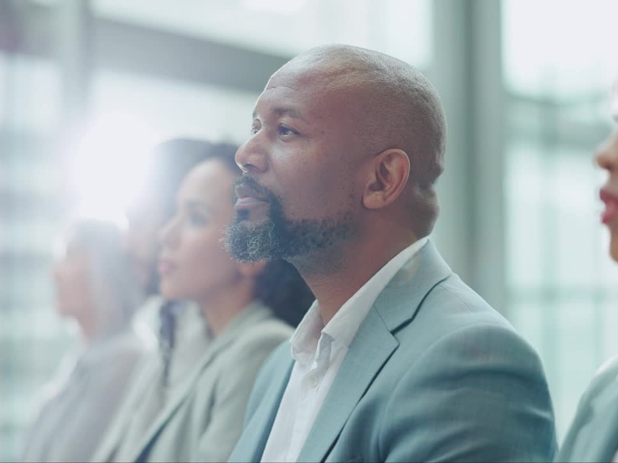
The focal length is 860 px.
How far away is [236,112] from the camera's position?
3.72 meters

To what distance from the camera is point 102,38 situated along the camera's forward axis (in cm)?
361

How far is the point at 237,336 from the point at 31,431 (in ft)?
3.07

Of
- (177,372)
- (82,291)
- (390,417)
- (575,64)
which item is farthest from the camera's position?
(575,64)

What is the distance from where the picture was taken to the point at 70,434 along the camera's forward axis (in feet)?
7.90

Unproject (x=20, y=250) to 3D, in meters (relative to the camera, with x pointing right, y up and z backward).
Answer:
(-1.16, -0.08, -3.48)

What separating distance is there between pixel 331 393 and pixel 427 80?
606 millimetres

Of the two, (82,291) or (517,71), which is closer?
(82,291)

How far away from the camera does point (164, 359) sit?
2325 millimetres

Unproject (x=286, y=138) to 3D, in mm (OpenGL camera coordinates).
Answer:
(-40, 164, -1520)

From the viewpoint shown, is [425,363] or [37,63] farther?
[37,63]

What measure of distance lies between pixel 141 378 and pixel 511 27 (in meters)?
2.90

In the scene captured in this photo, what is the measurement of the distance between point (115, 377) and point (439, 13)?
113 inches

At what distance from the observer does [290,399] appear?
1622mm

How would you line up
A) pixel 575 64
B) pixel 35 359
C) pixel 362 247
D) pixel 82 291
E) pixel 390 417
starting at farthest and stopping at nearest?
pixel 575 64 → pixel 35 359 → pixel 82 291 → pixel 362 247 → pixel 390 417

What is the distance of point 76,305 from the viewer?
2742 mm

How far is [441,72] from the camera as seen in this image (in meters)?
4.54

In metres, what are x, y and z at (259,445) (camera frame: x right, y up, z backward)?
(-0.09, -0.41, -1.63)

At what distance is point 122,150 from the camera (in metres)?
3.44

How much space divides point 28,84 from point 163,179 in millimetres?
1458

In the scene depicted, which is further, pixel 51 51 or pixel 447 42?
pixel 447 42

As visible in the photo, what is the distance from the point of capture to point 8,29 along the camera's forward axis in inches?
135

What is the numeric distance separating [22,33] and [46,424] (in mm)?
1691
